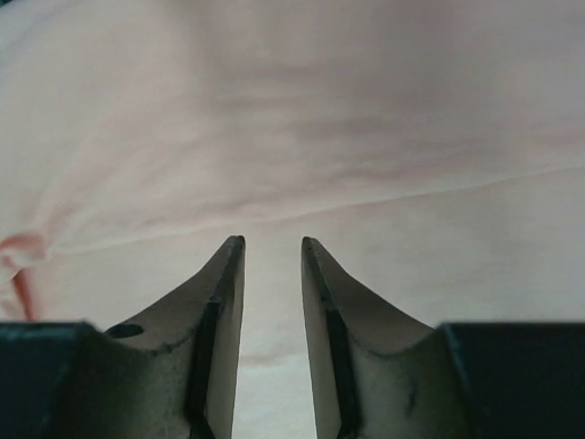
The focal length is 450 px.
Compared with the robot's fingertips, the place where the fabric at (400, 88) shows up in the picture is higher.
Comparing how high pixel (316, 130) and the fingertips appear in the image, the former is higher.
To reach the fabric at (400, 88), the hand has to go right.
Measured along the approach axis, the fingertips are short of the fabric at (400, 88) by 0.06 metres.
